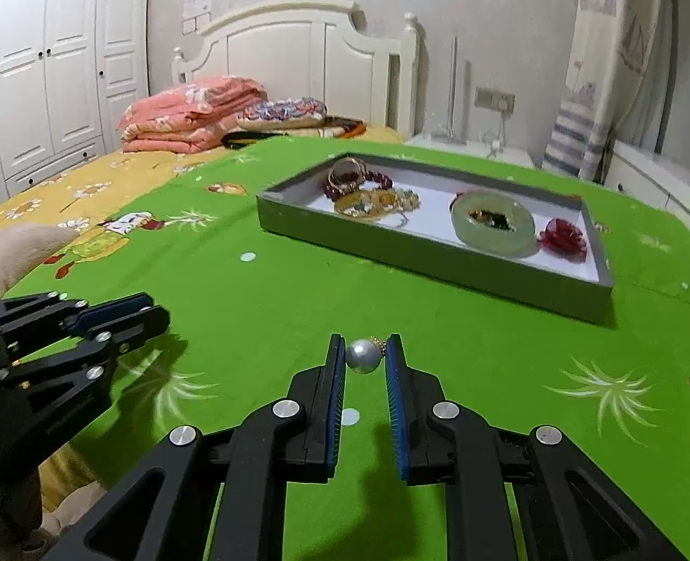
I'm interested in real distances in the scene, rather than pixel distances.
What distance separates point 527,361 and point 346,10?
5.222 ft

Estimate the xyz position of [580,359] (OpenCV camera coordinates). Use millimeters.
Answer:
(142, 50, 162)

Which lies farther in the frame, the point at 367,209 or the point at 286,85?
the point at 286,85

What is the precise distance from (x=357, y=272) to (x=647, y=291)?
26.2 centimetres

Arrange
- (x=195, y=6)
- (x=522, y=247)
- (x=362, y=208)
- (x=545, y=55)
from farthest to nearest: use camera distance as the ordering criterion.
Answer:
(x=195, y=6), (x=545, y=55), (x=362, y=208), (x=522, y=247)

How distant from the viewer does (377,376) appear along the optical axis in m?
0.168

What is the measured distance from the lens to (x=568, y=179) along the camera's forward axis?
1.428ft

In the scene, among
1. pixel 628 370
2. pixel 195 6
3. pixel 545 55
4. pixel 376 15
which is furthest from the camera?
pixel 195 6

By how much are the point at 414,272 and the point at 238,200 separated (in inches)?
8.76

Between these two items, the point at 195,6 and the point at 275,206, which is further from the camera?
the point at 195,6

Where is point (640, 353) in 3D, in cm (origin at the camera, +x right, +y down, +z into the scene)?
(19.9, 5.3, 15.6)

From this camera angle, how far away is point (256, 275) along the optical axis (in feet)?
0.790

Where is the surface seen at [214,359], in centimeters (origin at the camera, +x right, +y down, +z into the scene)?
(-7.5, 4.5, 17.7)

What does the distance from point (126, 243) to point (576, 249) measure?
43.0cm

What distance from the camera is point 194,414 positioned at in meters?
0.147

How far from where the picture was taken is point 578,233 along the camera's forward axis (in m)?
0.239

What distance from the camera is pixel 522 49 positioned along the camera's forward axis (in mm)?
977

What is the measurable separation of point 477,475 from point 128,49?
2712 millimetres

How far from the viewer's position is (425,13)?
1.055 meters

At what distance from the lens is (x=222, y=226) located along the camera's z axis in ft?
0.995

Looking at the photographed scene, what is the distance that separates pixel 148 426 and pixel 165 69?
8.236 feet

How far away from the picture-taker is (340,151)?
51.0cm
